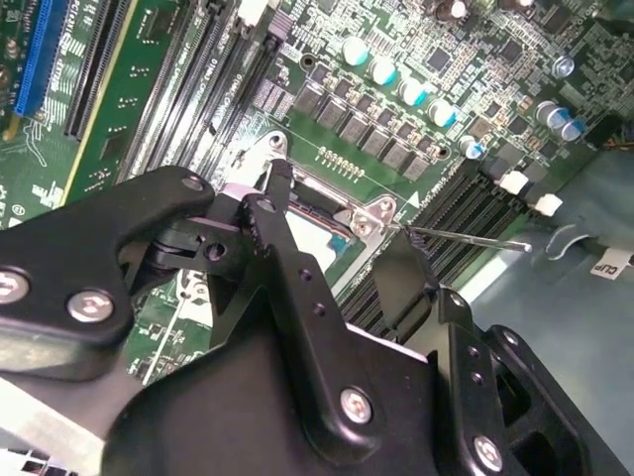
(1) Could you estimate how far pixel column 594, row 96 is from the camera?
A. 0.049 m
B. 0.153 m
C. 0.087 m
D. 0.270 m
Solution: B.
(2) Along the optical axis, what's the offset from pixel column 386, row 96 to pixel column 471, row 285?
A. 0.049 m
B. 0.026 m
Solution: A.
(3) How far does the camera sit from pixel column 564, row 195?
A. 0.174 m
B. 0.281 m
Solution: A.
(4) Say the depth of pixel column 547, row 324.
A. 0.157 m
B. 0.314 m
Solution: A.
(5) what depth is pixel column 611, row 401 at
A. 0.067 m
B. 0.036 m
C. 0.234 m
D. 0.125 m
Solution: D.
(6) Estimate how far from the lens pixel column 541, row 29 is.
A. 0.140 m
B. 0.082 m
Solution: A.
